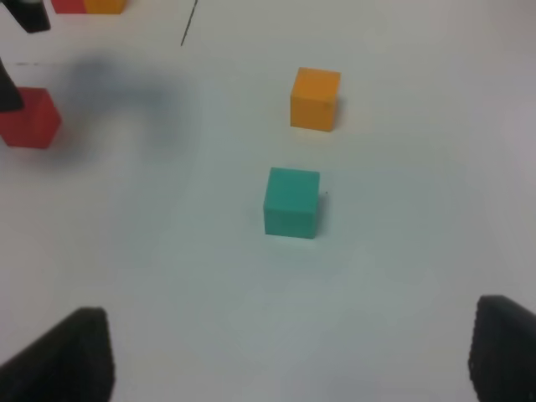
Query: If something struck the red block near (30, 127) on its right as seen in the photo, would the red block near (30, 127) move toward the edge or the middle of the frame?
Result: The edge
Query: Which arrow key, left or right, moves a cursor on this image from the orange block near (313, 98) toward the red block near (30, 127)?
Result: Left
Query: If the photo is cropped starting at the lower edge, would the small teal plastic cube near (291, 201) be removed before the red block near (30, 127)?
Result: Yes
